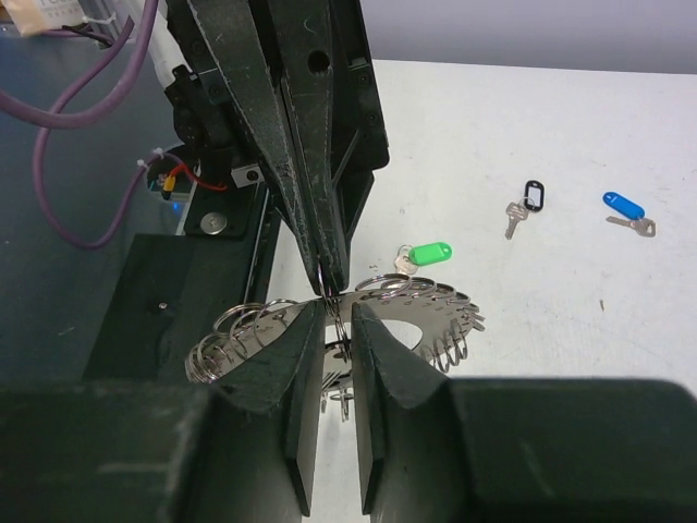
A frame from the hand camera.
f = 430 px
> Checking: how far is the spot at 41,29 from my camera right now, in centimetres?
64.8 cm from the camera.
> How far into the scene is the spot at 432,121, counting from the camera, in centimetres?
It's roughly 57.6 cm from the lens.
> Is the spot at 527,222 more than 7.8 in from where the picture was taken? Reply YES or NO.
YES.
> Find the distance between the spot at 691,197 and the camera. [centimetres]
Looks like 50.8 cm.
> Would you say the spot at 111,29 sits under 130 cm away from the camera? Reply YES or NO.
YES.
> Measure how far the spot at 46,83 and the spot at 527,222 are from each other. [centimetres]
Around 68.5 cm, point to point.
